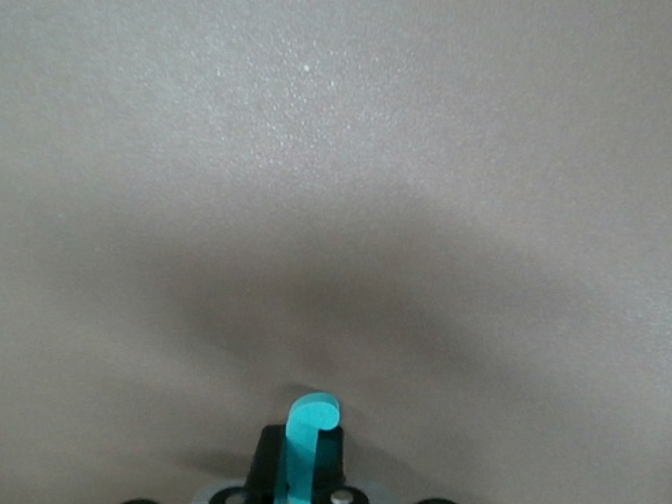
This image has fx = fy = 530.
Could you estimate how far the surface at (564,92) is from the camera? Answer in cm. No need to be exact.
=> It's 15 centimeters away.
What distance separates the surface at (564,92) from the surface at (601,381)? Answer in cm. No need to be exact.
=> Around 9 centimeters.
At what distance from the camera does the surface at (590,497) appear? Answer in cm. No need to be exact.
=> That's 16 centimeters.
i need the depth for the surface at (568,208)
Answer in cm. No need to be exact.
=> The depth is 15 centimeters.
